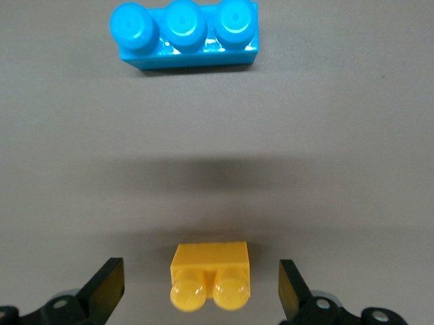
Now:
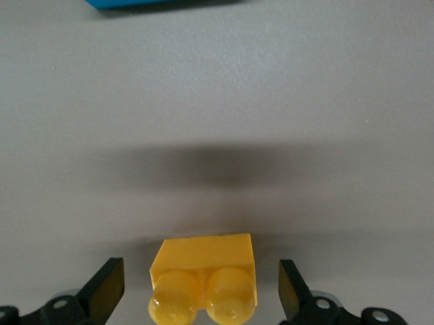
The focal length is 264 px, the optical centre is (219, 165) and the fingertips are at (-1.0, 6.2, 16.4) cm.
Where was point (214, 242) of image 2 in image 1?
[218, 248]
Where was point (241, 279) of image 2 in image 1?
[238, 276]
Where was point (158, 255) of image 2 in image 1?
[175, 255]
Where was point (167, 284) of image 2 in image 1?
[183, 278]
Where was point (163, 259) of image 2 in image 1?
[179, 259]
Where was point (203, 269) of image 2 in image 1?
[210, 268]
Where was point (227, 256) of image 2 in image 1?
[228, 259]
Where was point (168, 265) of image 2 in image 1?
[183, 263]
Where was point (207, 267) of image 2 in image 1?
[214, 266]
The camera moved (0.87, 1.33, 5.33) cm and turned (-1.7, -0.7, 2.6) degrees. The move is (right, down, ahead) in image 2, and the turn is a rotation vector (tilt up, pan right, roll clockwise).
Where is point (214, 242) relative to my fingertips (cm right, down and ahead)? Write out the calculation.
In image 1: (218, 248)
Lens distortion: small
With the camera's turn undone = (218, 248) rotated by (1.7, 0.7, -2.6) degrees = (225, 239)
Disparity in x = 225 − 214 = 11 px
Pixels from centre = 225 − 219 = 6 px
Depth = (focal length × move right − pixels from centre × move ahead) / disparity = (264 × 0.87 − 6 × 5.33) / 11 = (229.68 − 31.98) / 11 = 197.7 / 11 = 18.0 cm
Right of the camera = (x − centre x) × depth / focal length = (214 − 219) × 18.0 / 264 = -0.3 cm
Down from the camera = (y − centre y) × depth / focal length = (242 − 165) × 18.0 / 264 = 5.2 cm
Offset = (right, down, depth) − fingertips = (-0.3, 5.2, 18.0) − (-1.0, 6.2, 16.4) = (0.7, -1.0, 1.6) cm
Would closing now pinch that exact spot? no
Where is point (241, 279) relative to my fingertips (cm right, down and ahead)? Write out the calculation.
In image 1: (238, 276)
Lens distortion: small
With the camera's turn undone = (238, 276) rotated by (1.7, 0.7, -2.6) degrees = (246, 266)
Disparity in y = 266 − 279 = -13 px
Pixels from centre = 266 − 165 = 101 px
Depth = (focal length × move down − pixels from centre × move ahead) / disparity = (264 × 1.33 − 101 × 5.33) / (-13) = (351.12 − 538.33) / (-13) = -187.21 / (-13) = 14.4 cm
Right of the camera = (x − centre x) × depth / focal length = (241 − 219) × 14.4 / 264 = 1.2 cm
Down from the camera = (y − centre y) × depth / focal length = (279 − 165) × 14.4 / 264 = 6.2 cm
Offset = (right, down, depth) − fingertips = (1.2, 6.2, 14.4) − (-1.0, 6.2, 16.4) = (2.2, 0.0, -2.0) cm
Would closing now pinch that exact spot? maybe
